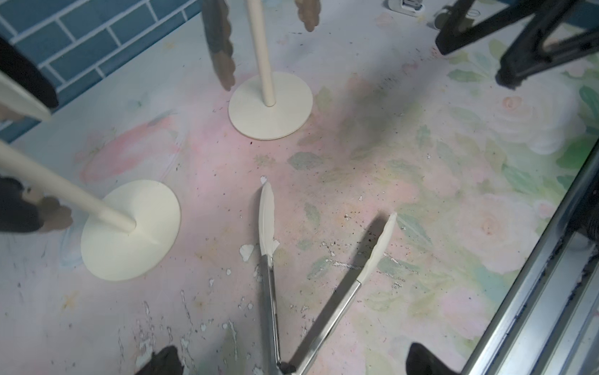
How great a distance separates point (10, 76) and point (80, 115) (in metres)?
0.336

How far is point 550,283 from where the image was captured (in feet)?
0.855

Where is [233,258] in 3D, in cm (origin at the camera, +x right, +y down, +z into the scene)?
(-8.3, 8.4, 29.2)

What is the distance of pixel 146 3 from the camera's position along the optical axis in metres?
0.507

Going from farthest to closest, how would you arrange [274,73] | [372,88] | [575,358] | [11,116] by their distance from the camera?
[274,73], [372,88], [575,358], [11,116]

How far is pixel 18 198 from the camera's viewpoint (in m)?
0.137

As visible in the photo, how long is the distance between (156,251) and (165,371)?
0.264 m

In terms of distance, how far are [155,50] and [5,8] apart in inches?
7.70

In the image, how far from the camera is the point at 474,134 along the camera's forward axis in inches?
13.97

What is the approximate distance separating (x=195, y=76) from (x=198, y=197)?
0.783 ft

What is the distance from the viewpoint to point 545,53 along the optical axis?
131mm

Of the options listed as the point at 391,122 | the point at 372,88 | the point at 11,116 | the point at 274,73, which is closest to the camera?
the point at 11,116

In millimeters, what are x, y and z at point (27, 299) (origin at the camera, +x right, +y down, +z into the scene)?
(-348, 133, 284)

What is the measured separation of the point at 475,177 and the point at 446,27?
8.05 inches

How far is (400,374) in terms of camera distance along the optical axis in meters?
0.228

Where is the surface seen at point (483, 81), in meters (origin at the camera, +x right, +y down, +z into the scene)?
(0.285, -0.151, 0.399)

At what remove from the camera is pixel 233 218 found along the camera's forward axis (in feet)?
1.041

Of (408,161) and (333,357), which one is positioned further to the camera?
(408,161)

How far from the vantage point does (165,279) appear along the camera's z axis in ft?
0.933

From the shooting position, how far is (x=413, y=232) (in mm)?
295

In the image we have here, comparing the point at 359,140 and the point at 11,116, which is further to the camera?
the point at 359,140

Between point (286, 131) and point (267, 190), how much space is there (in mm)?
105

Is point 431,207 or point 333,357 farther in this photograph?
point 431,207
